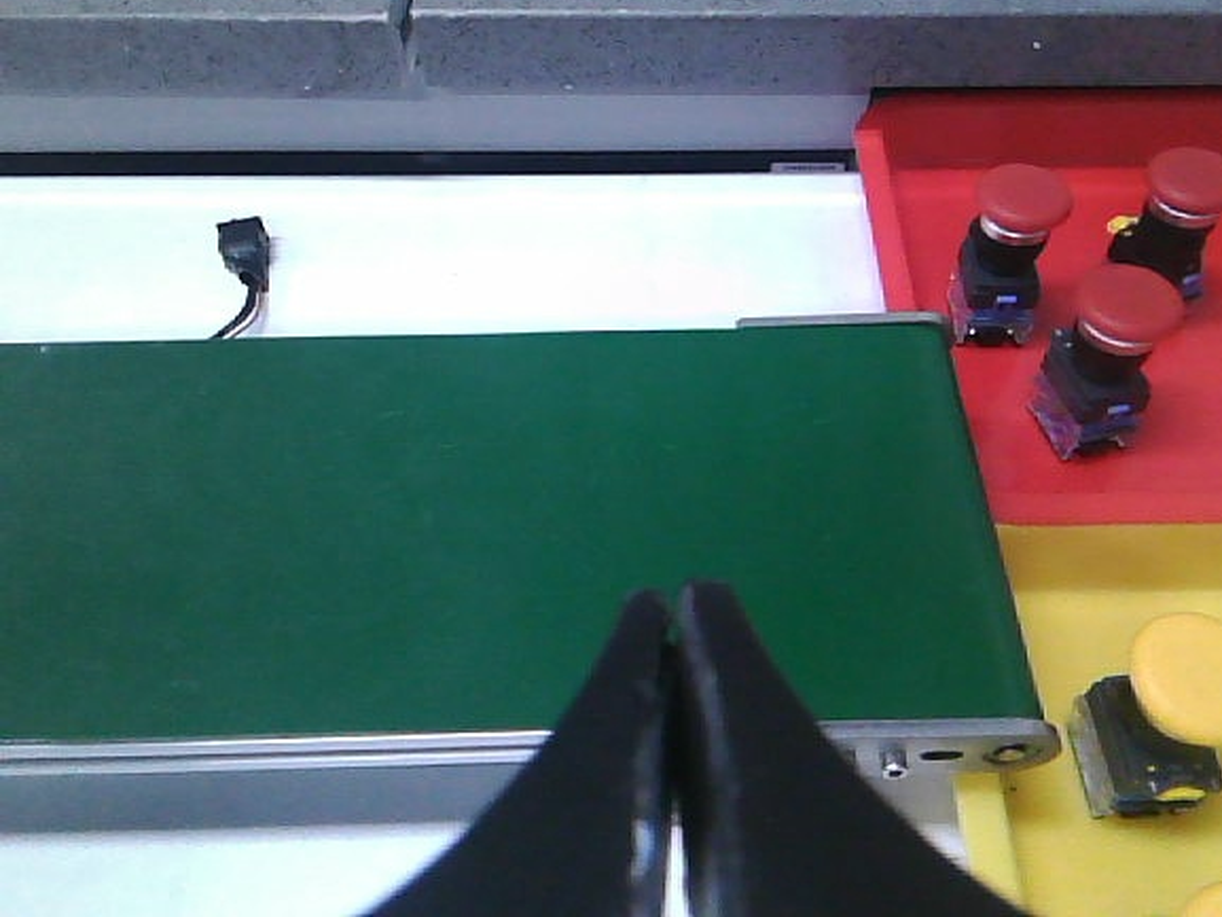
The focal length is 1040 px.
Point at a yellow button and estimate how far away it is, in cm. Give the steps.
Pixel: (1201, 682)
Opposite edges: (1201, 615), (1201, 744)
Size in the image = 744 - 615 = 129 px
True size ≈ 3.7 cm
Distance = focal length × true size / size in the image = 1040 × 3.7 / 129 = 29.8 cm
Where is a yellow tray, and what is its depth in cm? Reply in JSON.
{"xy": [1089, 583], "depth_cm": 38.4}
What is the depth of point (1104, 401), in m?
0.40
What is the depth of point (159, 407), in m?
0.36
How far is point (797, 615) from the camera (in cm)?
30.9
